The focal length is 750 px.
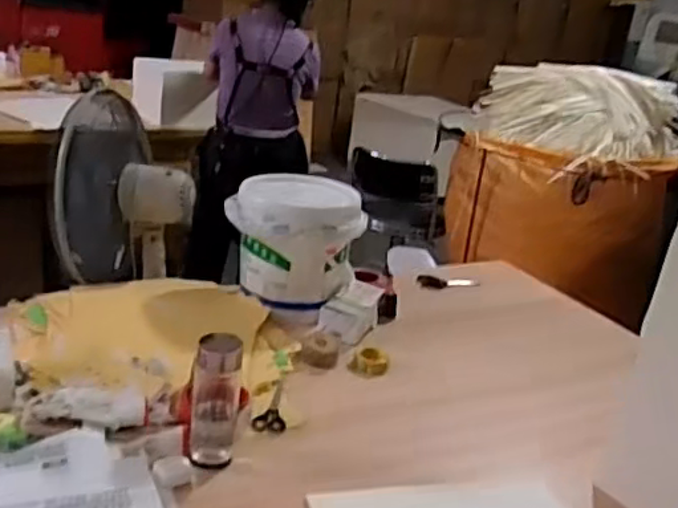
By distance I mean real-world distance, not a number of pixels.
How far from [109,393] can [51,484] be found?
21.0 centimetres

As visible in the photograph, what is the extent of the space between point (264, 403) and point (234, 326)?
206 millimetres

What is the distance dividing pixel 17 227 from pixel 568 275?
5.958 ft

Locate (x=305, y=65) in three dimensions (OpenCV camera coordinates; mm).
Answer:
(-123, -675, 2660)

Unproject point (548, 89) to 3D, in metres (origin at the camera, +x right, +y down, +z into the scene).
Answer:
(0.701, -0.556, 2.553)

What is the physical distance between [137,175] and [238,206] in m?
0.232

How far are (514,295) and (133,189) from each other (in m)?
0.936

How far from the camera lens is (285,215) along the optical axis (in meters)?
1.408

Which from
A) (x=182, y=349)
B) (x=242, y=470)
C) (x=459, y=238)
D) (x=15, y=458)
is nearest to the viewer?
(x=15, y=458)

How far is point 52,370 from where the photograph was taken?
3.883 feet

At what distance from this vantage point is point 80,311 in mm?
1363

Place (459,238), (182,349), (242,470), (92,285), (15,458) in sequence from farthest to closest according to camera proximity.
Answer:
(459,238) > (92,285) > (182,349) > (242,470) > (15,458)

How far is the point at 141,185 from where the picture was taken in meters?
1.520

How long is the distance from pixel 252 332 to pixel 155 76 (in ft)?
5.614

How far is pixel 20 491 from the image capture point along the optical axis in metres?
0.857

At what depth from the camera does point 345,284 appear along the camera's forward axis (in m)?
1.501

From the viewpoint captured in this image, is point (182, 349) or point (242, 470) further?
point (182, 349)

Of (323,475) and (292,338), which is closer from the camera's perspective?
(323,475)

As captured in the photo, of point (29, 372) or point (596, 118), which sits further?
point (596, 118)

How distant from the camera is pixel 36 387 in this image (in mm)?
1126

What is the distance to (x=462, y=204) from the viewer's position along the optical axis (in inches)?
99.44

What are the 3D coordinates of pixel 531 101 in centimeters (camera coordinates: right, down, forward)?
(65.0, -52.1, 257.7)

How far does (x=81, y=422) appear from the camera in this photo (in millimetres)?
1028
